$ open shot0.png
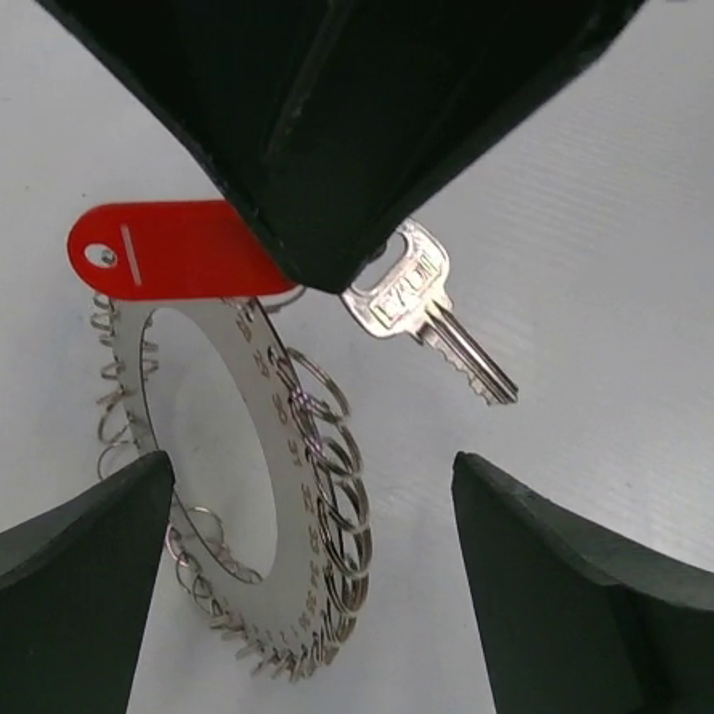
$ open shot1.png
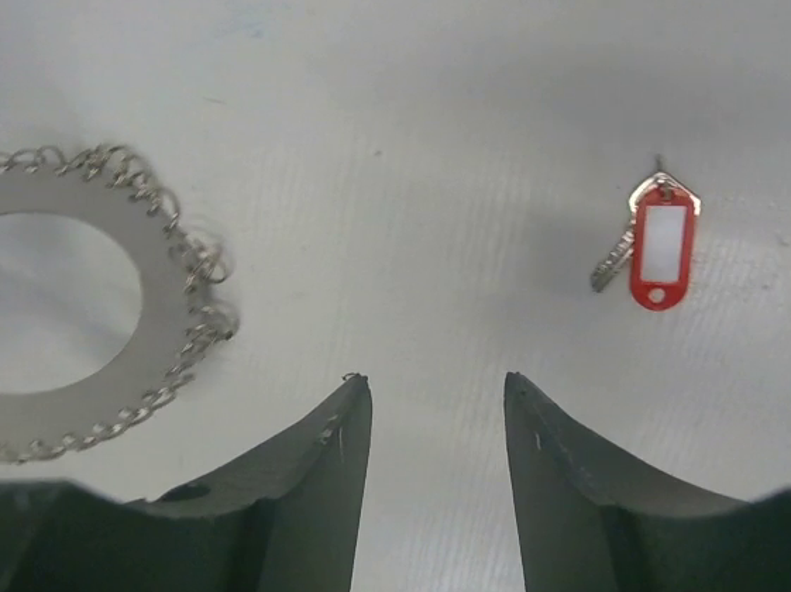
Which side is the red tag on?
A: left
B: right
B
